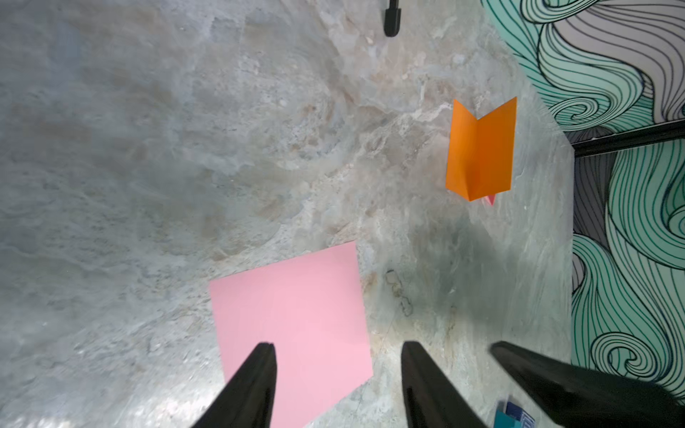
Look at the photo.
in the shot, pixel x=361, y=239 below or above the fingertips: above
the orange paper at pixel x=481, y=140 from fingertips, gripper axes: 20 centimeters to the right / 3 centimeters up / 29 centimeters forward
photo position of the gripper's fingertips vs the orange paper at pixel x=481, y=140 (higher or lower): lower
